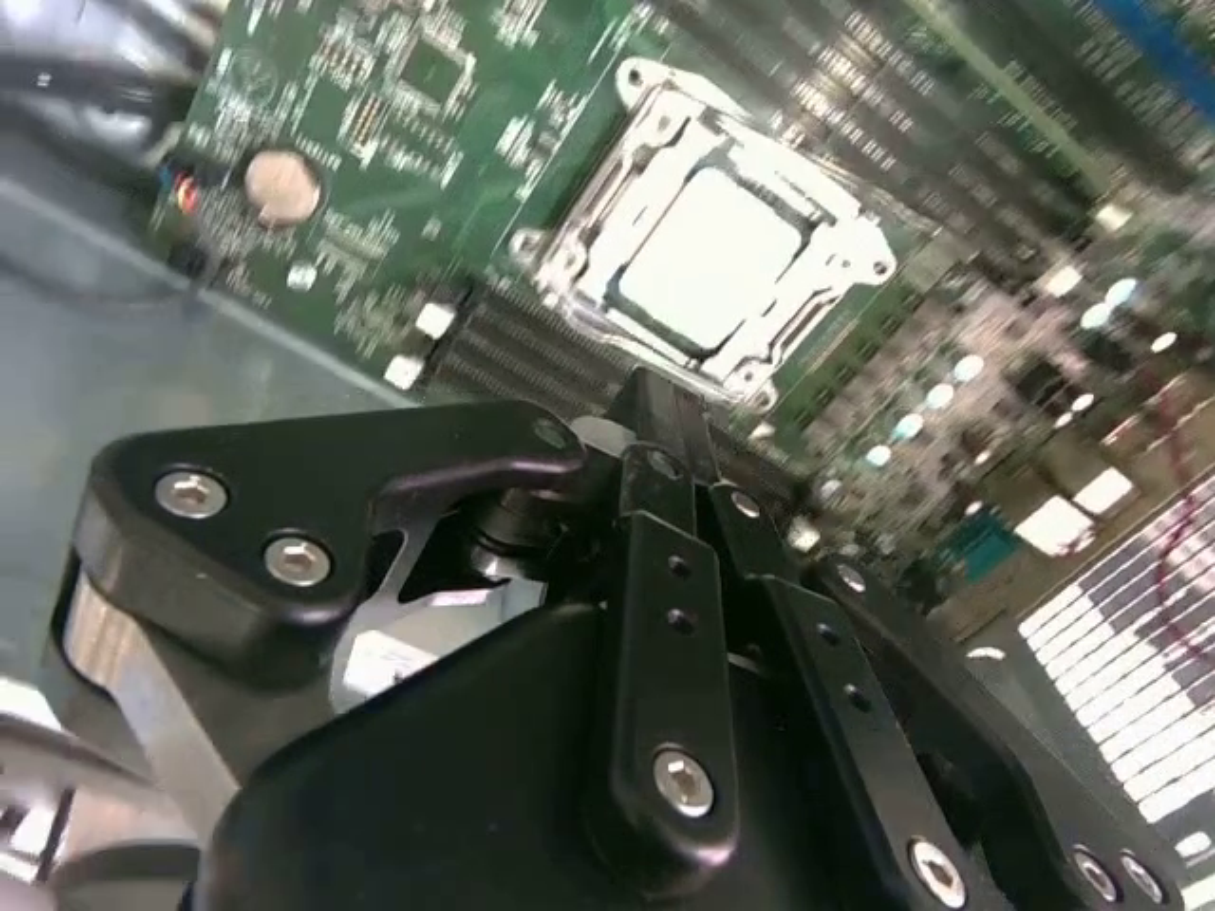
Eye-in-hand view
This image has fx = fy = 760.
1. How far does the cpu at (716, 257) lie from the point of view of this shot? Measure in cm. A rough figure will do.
Estimated at 22 centimetres.
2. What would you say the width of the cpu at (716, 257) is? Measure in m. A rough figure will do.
Probably around 0.04 metres.
